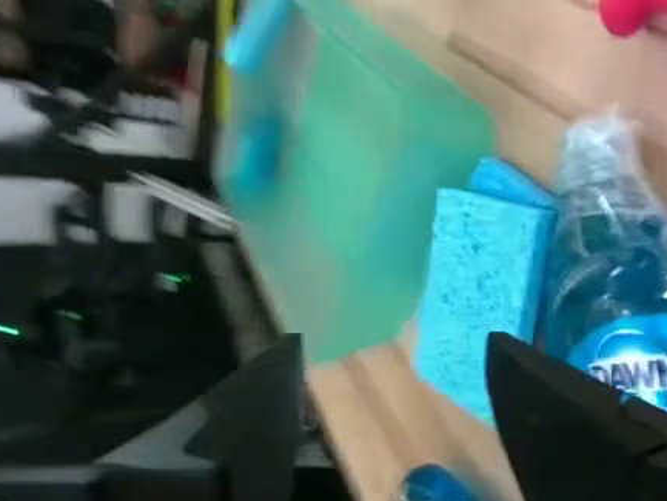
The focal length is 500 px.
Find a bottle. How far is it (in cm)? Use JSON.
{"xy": [646, 326], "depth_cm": 16.0}
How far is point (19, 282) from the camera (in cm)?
303.5
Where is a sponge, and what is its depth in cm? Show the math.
Position in the image: (481, 293)
Edges: (461, 405), (496, 198)
Size in the image = sqrt((496 - 461)**2 + (405 - 198)**2) = 210 px
True size ~ 9.9 cm
Depth = focal length * true size / size in the image = 500 * 9.9 / 210 = 23.6 cm
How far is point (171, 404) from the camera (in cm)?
274.7
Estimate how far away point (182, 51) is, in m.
1.76
